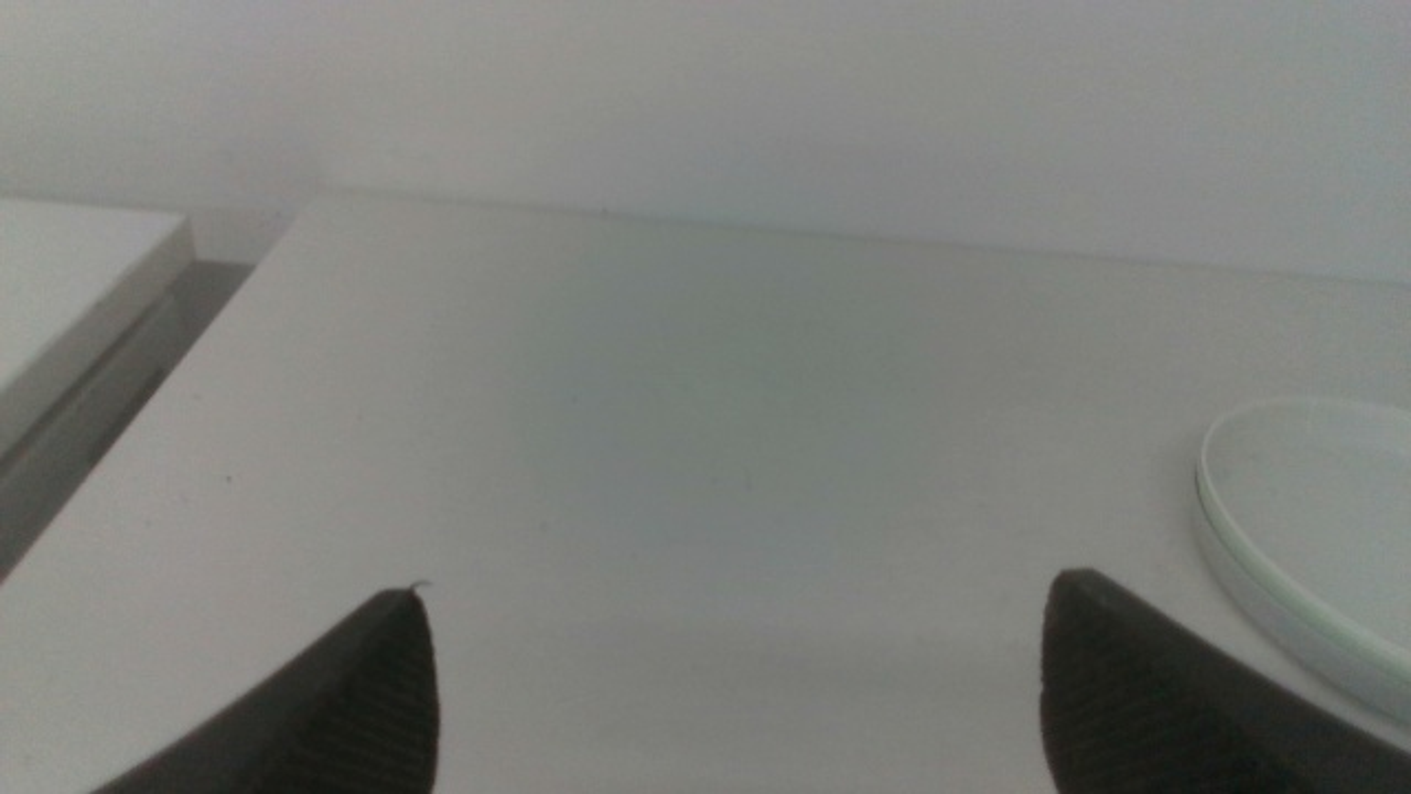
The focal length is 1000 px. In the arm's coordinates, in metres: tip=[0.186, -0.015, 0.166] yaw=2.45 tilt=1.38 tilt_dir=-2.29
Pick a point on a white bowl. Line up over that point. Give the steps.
White bowl: pixel (1306, 455)
Where the gripper would land: below the picture
Offset right in the picture ≈ 0.298 m
Offset up in the picture ≈ 0.288 m
Picture right, in the arm's axes = (cos(yaw), sin(yaw)) = (cos(2.45), sin(2.45)) = (-0.770, 0.638)
Picture up, in the arm's axes = (-sin(yaw), cos(yaw)) = (-0.638, -0.770)
Move = offset right × picture right + offset up × picture up = 0.298 × (-0.770, 0.638) + 0.288 × (-0.638, -0.770) = (-0.413, -0.032) m
New position = tip + move = (0.186, -0.015) + (-0.413, -0.032) = (-0.227, -0.047) m
Length of the move = √((-0.413)² + (-0.032)²) = 0.414 m
Lined up already (within 0.02 m)? 0.414 ≥ 0.02, so no
